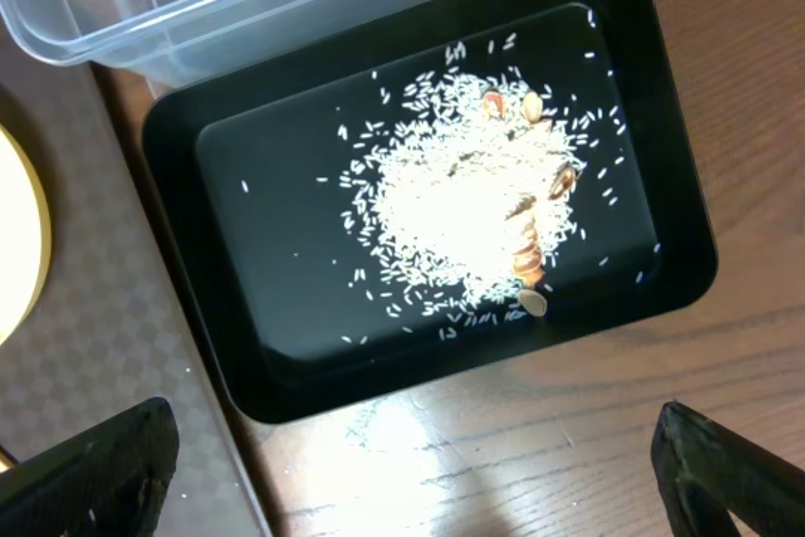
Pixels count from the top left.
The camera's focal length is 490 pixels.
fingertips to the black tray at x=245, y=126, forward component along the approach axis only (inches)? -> Around 8.9 in.
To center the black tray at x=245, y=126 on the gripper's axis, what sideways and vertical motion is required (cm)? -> Left: 9.9 cm; up: 2.8 cm.
